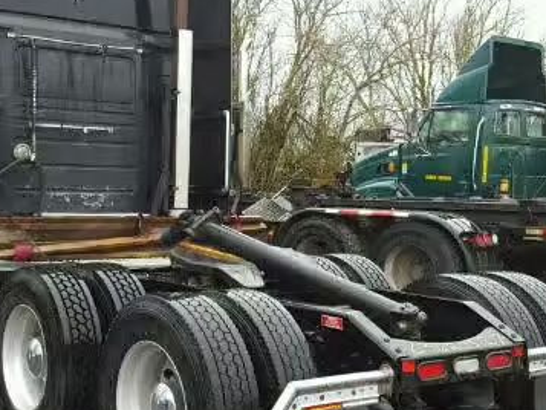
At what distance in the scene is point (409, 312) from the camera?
421 cm

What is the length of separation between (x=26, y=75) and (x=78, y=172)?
76 centimetres

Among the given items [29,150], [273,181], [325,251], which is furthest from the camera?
[273,181]

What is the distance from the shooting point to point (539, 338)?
4.60 meters

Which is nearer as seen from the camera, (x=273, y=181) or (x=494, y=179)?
(x=494, y=179)

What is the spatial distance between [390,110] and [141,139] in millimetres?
21295

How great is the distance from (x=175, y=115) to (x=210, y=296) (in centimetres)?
256

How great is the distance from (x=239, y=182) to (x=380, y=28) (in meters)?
23.4

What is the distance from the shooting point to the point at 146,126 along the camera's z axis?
21.3 ft

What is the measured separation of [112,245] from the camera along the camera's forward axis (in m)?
5.74

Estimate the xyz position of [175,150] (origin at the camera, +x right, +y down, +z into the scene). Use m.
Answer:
(-0.71, -0.39, 6.37)

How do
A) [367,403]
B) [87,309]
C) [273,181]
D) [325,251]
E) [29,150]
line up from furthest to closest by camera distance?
[273,181] → [325,251] → [29,150] → [87,309] → [367,403]

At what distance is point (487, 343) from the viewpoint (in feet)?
13.3

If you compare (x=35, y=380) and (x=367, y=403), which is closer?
(x=367, y=403)

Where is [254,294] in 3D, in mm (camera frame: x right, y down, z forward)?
(-85, 405, 4042)

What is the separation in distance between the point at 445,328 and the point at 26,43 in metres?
3.35

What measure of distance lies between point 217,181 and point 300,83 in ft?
57.6

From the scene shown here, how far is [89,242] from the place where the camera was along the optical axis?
5736 millimetres

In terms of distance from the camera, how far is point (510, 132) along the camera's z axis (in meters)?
13.3

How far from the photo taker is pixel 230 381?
356cm

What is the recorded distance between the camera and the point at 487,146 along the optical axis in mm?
13129

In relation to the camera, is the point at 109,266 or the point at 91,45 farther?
the point at 91,45

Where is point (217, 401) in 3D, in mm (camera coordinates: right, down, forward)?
(-216, 768, 3487)
